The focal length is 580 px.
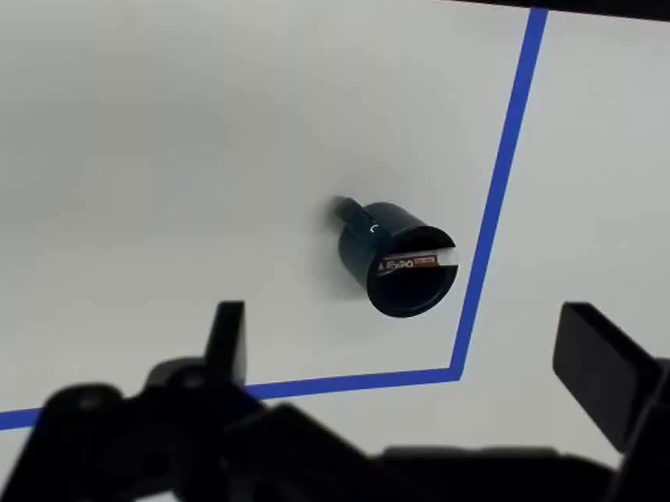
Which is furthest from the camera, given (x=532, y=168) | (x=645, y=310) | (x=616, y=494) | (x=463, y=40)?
(x=645, y=310)

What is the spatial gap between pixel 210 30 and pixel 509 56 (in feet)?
1.055

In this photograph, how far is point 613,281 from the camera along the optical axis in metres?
0.833

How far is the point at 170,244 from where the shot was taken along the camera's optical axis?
0.589 metres

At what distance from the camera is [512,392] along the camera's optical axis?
33.86 inches

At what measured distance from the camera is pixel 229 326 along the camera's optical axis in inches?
5.39

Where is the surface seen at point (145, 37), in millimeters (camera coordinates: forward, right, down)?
(503, -168, -190)

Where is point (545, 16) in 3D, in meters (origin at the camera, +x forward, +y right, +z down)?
(0.632, 0.221, -0.248)

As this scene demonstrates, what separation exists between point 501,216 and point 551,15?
0.227 meters

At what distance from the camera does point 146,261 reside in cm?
58.7

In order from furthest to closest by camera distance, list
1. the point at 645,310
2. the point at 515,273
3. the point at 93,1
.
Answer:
the point at 645,310 → the point at 515,273 → the point at 93,1

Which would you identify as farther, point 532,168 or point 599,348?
point 532,168

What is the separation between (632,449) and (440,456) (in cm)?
2.9

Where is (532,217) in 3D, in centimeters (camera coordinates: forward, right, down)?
(73.9, 24.4, -4.1)

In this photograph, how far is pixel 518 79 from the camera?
0.651 meters

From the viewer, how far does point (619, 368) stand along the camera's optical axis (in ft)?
0.438

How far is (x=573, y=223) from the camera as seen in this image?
0.764 meters

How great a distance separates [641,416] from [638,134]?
73.3 centimetres

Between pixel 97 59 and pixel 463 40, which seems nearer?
pixel 97 59

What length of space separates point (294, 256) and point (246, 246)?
59 mm

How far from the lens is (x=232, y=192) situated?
591mm

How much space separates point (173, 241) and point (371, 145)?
0.234 metres

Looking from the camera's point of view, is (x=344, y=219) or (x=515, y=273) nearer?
(x=344, y=219)
